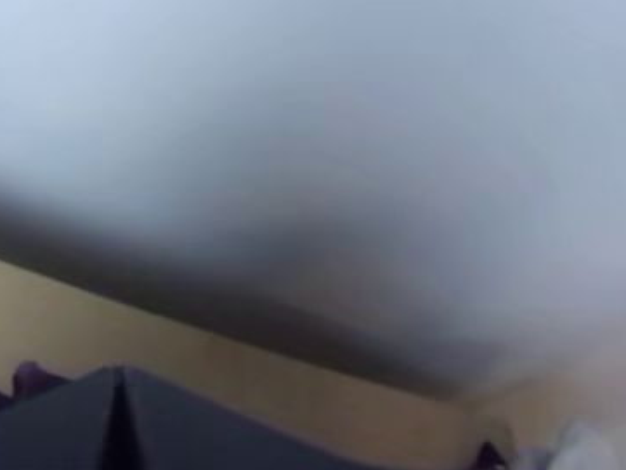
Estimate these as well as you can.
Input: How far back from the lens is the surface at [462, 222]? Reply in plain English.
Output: From where the picture was taken, the surface at [462, 222] is about 62.9 cm away.
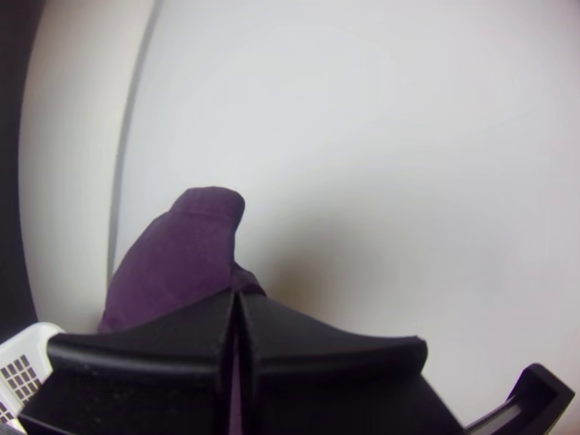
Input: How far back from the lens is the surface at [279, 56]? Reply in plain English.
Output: From where the picture was taken, the surface at [279, 56] is about 38.4 cm away.
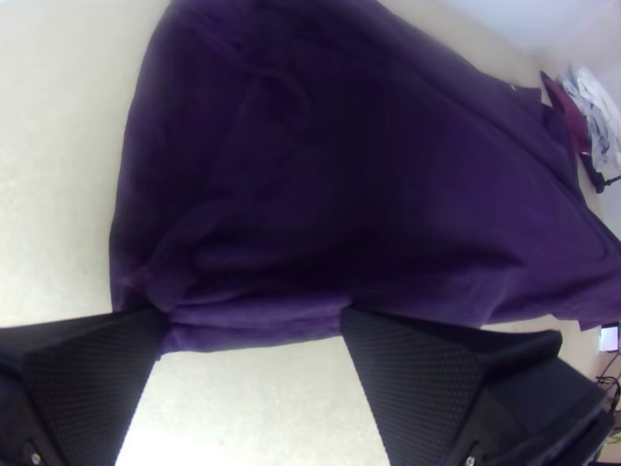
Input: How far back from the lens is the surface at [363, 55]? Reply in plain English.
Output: From where the picture was taken, the surface at [363, 55] is about 17.6 cm away.
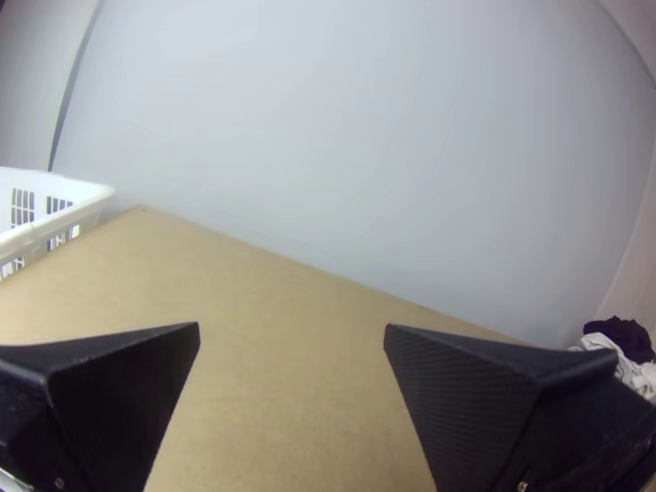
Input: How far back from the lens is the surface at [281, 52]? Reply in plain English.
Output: From where the picture was taken, the surface at [281, 52] is about 55.9 cm away.
